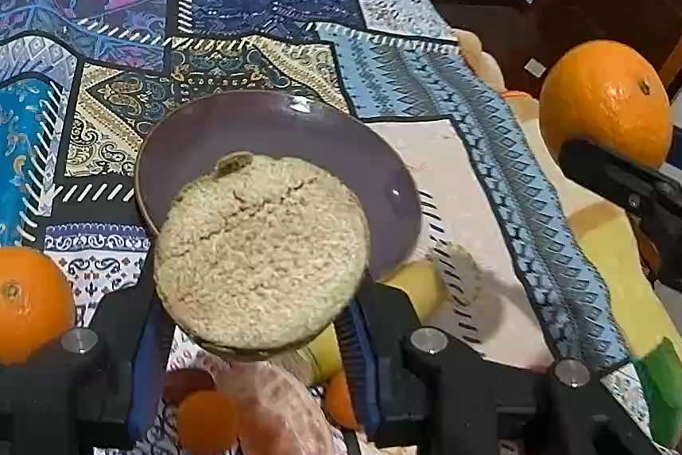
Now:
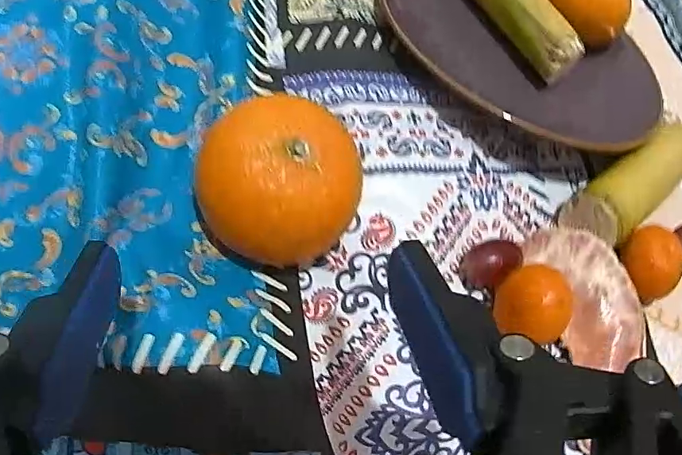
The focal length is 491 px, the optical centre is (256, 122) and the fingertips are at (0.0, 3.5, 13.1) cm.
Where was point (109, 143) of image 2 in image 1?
out of view
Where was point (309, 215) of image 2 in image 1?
[19, 337]
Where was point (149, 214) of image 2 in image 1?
out of view
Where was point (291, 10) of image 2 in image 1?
[67, 165]
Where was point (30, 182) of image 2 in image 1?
out of view
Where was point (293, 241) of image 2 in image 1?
[11, 352]
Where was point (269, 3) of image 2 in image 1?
[51, 159]
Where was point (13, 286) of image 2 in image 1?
out of view
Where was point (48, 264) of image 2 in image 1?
out of view
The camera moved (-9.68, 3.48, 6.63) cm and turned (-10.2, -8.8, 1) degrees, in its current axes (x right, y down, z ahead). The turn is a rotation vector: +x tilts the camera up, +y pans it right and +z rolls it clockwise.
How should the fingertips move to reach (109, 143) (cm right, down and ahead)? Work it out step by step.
In image 1: out of view, so can't triangulate
Depth ≈ 18.3 cm
Right of the camera ≈ -5.7 cm
Down from the camera ≈ 0.8 cm
From the fingertips = (right, down, depth) − fingertips = (-5.7, 0.8, 18.3) − (0.0, 3.5, 13.1) = (-5.7, -2.7, 5.2) cm
Between the fingers? no
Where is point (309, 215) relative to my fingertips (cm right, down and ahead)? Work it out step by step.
In image 1: (19, 337)
Lens distortion: too large to triangulate
Depth ≈ 16.3 cm
Right of the camera = (x − centre x) × depth ÷ focal length = (309 − 256) × 16.3 ÷ 491 = 1.8 cm
Down from the camera = (y − centre y) × depth ÷ focal length = (215 − 122) × 16.3 ÷ 491 = 3.1 cm
From the fingertips = (right, down, depth) − fingertips = (1.8, 3.1, 16.3) − (0.0, 3.5, 13.1) = (1.8, -0.4, 3.2) cm
Between the fingers? no
